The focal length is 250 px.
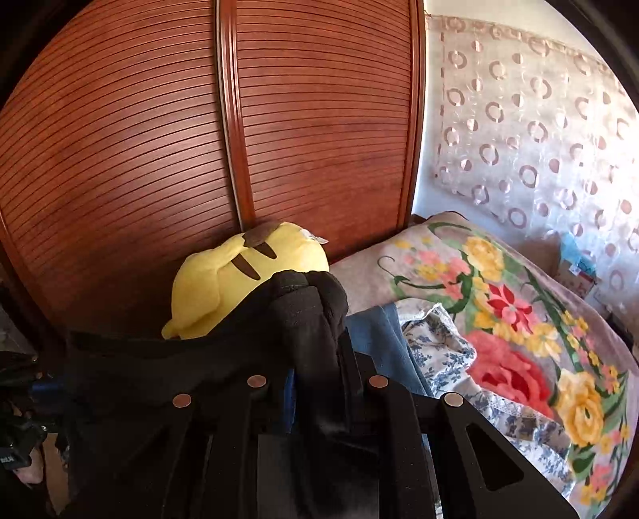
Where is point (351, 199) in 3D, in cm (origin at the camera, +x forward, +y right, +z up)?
(83.8, 12.3, 26.2)

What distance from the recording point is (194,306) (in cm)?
47.5

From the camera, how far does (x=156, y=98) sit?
1.147ft

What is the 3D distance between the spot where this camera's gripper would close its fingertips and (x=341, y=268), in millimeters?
619

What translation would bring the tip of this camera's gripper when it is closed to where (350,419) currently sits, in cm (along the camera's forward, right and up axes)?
(-6.2, 0.9, -0.8)

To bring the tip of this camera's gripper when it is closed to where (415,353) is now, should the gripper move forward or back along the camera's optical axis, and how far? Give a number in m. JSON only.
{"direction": "forward", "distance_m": 0.309}

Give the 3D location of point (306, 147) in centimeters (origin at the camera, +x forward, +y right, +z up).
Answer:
(62.9, -2.7, 35.2)

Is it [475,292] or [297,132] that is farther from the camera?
[475,292]

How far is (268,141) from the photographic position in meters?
0.558

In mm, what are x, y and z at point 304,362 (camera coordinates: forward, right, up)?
(98, -5, -36)

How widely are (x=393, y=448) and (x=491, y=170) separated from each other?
188.8cm

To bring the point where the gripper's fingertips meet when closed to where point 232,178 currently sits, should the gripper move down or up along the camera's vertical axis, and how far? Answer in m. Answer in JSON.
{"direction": "up", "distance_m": 0.272}

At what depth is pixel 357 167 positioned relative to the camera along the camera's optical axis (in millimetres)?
774

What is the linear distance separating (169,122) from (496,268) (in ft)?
3.714

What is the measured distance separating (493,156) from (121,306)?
2.081 metres

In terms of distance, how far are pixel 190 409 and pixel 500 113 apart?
1920 millimetres

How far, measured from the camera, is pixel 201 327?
47.3cm

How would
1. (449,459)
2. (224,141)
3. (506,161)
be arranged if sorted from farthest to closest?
(506,161), (224,141), (449,459)

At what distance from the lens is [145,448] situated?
0.043 m

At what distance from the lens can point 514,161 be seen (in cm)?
112.0

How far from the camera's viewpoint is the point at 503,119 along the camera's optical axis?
1.040 meters

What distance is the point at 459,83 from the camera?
114.6 cm

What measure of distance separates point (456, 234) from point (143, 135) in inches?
44.22

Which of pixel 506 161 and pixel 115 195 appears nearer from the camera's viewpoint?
pixel 115 195

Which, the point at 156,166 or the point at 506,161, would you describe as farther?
the point at 506,161

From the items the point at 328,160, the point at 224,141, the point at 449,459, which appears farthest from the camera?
the point at 328,160

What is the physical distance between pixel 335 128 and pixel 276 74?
25.0cm
